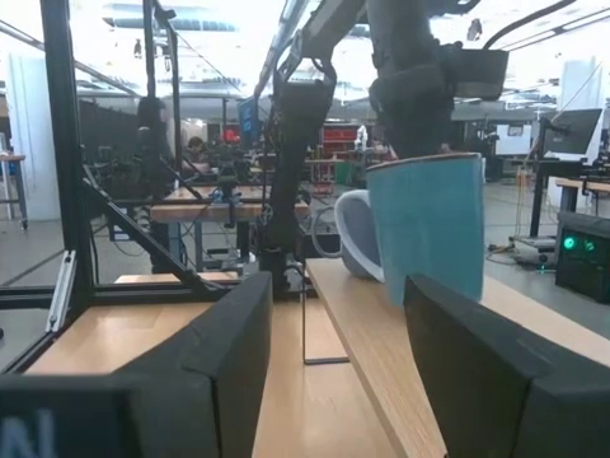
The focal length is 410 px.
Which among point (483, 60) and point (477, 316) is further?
point (483, 60)

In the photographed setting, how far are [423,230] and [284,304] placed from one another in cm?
50.1

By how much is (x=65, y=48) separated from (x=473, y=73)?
25.85 inches

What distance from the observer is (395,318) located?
0.358 metres

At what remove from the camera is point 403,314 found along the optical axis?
365 millimetres

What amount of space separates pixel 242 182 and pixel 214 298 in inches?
85.29

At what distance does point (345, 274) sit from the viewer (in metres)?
0.483

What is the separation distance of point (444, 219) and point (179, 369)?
0.284 m

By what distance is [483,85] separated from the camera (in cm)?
39.1

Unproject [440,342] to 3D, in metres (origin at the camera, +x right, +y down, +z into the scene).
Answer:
(0.027, 0.023, 0.084)

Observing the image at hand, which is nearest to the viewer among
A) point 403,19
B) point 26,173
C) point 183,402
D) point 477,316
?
point 183,402

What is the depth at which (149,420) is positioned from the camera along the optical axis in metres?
0.042

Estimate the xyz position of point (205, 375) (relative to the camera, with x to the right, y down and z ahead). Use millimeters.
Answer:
(-15, 21, 60)

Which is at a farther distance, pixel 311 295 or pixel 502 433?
pixel 311 295

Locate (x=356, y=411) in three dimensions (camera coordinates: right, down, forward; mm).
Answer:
(58, 206, 467)

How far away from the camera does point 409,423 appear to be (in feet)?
0.742

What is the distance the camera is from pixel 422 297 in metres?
0.093

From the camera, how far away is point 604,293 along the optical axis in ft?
10.762

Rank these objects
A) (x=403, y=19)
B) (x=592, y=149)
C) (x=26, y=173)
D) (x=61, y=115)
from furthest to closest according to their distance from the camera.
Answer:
(x=26, y=173)
(x=592, y=149)
(x=61, y=115)
(x=403, y=19)

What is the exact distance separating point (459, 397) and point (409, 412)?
17.5 cm

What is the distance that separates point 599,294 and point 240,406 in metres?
4.025

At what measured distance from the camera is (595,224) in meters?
3.494

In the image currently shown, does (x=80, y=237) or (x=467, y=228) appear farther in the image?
(x=80, y=237)
